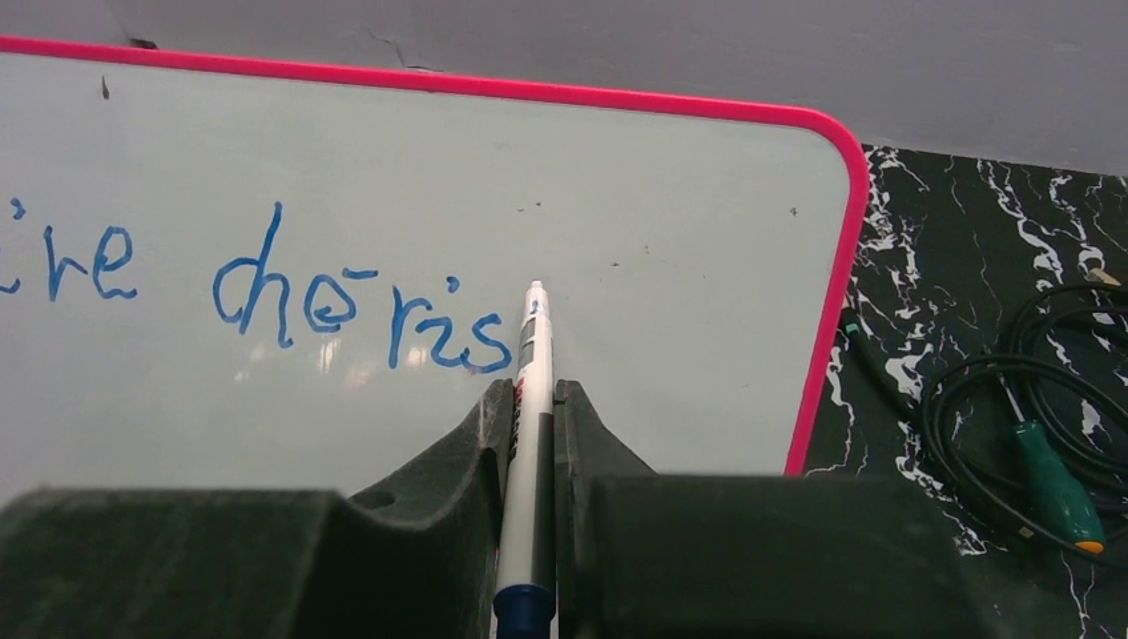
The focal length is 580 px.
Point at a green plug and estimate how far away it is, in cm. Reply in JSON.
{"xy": [1039, 439], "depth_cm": 37.2}
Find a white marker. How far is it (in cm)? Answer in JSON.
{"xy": [531, 400], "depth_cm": 13.5}
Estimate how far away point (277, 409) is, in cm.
23.9
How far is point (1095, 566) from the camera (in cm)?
34.9
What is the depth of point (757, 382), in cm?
20.2
